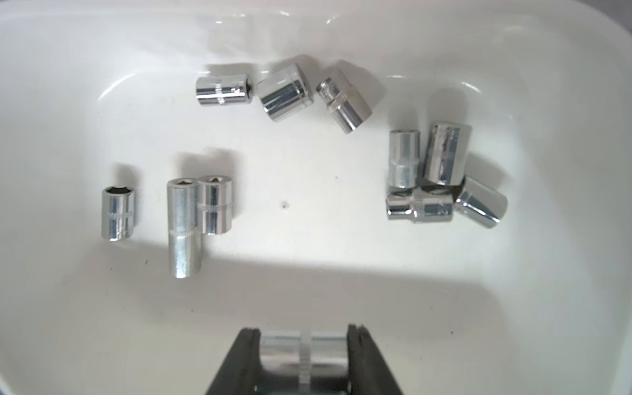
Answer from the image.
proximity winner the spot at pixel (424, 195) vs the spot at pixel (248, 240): The spot at pixel (424, 195)
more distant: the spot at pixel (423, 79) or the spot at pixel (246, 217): The spot at pixel (246, 217)
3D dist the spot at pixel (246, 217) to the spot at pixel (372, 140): 7.8 cm
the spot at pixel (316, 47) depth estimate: 14.0 cm
